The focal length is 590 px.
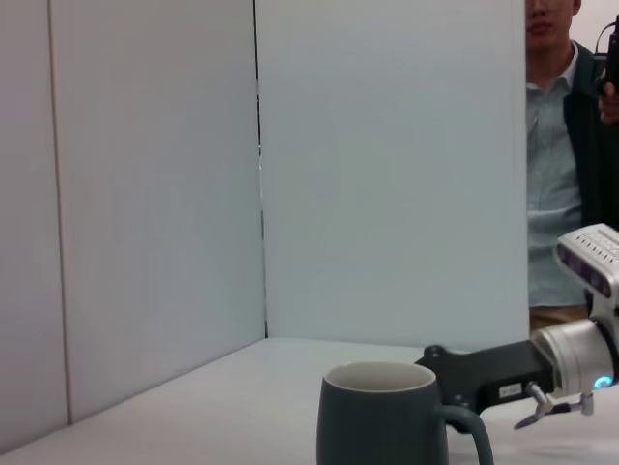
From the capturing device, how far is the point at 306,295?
910 mm

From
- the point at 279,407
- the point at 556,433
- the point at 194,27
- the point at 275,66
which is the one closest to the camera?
the point at 556,433

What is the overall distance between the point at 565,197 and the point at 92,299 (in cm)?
77.2

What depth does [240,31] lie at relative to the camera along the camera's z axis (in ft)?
2.810

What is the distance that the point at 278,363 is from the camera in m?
0.796

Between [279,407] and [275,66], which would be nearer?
[279,407]

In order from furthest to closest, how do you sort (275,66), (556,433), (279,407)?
(275,66) → (279,407) → (556,433)

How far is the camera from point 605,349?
0.452m

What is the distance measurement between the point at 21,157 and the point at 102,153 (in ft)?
0.318

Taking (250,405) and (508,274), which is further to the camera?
(508,274)

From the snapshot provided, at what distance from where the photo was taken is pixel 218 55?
0.808 metres

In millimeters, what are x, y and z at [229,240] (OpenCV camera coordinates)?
(-105, 8, 842)

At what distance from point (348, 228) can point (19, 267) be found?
46.7cm

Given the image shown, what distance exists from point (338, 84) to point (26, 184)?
18.62 inches

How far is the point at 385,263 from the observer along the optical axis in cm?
85.3

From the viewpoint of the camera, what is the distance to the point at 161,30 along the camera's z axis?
702 mm

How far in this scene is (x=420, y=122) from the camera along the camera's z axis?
32.18 inches

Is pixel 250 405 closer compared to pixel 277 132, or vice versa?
pixel 250 405

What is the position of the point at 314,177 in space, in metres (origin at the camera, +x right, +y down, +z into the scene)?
(0.018, -0.086, 0.886)

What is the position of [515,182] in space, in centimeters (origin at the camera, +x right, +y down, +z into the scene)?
(27.8, -6.9, 77.7)

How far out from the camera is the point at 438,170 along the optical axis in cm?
81.2

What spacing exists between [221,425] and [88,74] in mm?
376

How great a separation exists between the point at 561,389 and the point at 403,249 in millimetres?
398
